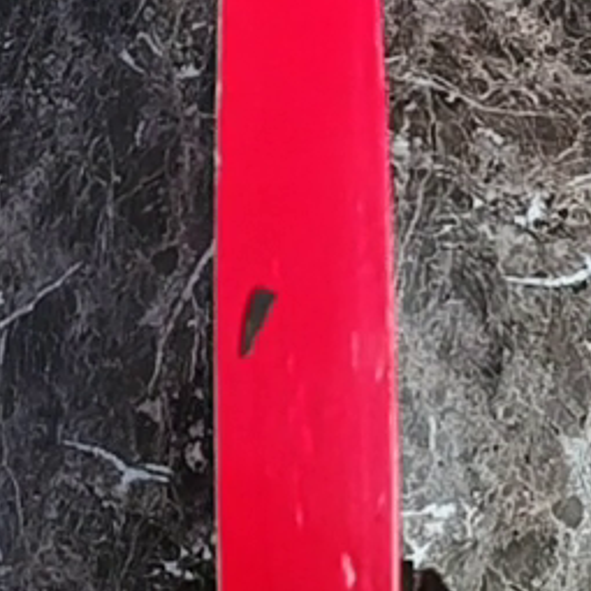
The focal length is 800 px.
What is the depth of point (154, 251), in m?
0.452
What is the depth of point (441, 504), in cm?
37.7
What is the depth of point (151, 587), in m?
0.404
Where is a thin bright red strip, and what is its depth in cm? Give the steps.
Position in the image: (307, 390)
Edge pixels: (218, 184), (387, 181)
Size in pixels = sqrt((387 - 218)^2 + (184 - 181)^2) = 169 px
Real size ≈ 1.9 cm
Distance from the camera = focal length * real size / size in pixels = 800 * 1.9 / 169 = 9.0 cm
